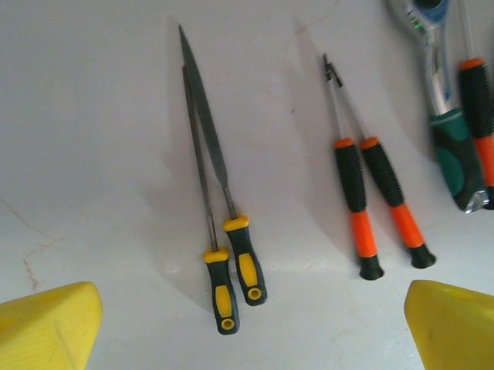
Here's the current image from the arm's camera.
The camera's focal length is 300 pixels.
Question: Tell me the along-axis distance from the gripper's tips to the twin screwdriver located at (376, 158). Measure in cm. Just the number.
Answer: 10.2

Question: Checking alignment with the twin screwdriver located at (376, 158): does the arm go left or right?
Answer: right

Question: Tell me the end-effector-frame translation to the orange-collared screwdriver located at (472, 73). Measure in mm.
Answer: right by 128, up by 55 and forward by 116

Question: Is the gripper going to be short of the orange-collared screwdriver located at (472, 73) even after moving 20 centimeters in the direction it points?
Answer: no

